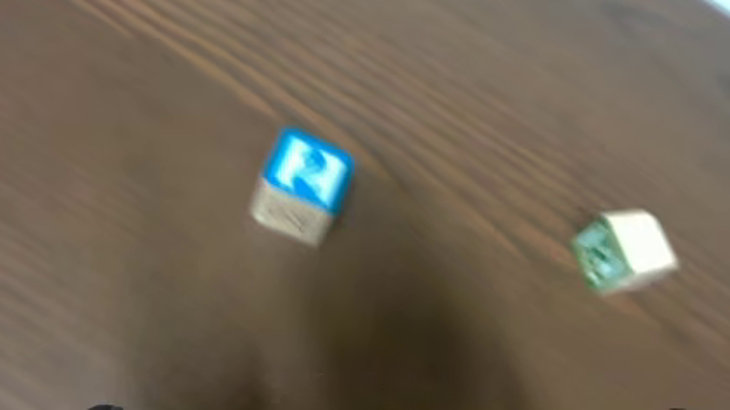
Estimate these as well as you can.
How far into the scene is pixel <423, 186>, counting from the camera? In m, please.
Its depth is about 0.280 metres.
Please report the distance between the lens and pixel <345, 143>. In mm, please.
277 millimetres.
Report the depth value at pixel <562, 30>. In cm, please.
38.6 centimetres, roughly.
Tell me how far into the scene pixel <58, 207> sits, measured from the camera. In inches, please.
Its depth is about 8.6 inches.
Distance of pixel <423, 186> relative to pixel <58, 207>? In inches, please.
That's roughly 6.2 inches.
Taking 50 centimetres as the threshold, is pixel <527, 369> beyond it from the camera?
no
